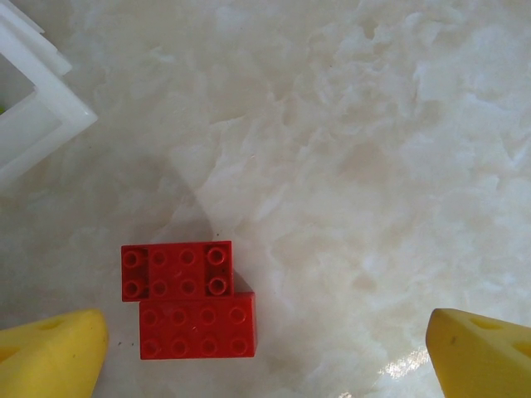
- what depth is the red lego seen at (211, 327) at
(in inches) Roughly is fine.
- approx. 7 in
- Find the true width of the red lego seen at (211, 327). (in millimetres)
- approx. 31 mm
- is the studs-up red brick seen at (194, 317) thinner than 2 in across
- no
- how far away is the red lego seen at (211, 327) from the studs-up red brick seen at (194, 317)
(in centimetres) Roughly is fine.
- approx. 1 cm
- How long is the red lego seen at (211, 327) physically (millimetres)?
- approx. 63 mm
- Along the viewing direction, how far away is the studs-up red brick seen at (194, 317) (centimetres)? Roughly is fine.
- approx. 18 cm
